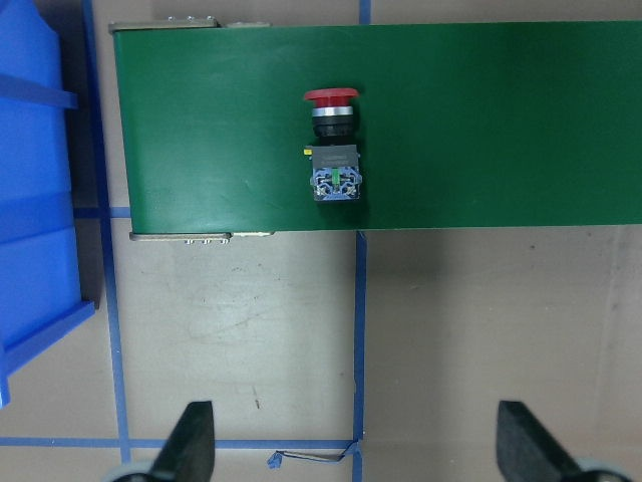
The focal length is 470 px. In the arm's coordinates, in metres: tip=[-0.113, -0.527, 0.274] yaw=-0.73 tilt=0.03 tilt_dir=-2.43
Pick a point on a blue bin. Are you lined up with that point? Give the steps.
Blue bin: pixel (43, 306)
Spot straight below the gripper: (339, 261)
Gap right in the image: about -0.246 m
Gap up in the image: about -0.022 m
Image right, in the arm's axes = (cos(yaw), sin(yaw)) = (cos(-0.73), sin(-0.73)) = (0.745, -0.667)
Image up, in the arm's axes = (-sin(yaw), cos(yaw)) = (0.667, 0.745)
Move = gap right * image right + gap up * image up = -0.246 * (0.745, -0.667) + (-0.022) * (0.667, 0.745) = (-0.198, 0.148) m
New position = tip + move = (-0.113, -0.527) + (-0.198, 0.148) = (-0.311, -0.379) m
Length of the move = sqrt((-0.198)^2 + 0.148^2) = 0.247 m
Lined up (within 0.02 m)? 0.247 >= 0.02, so no
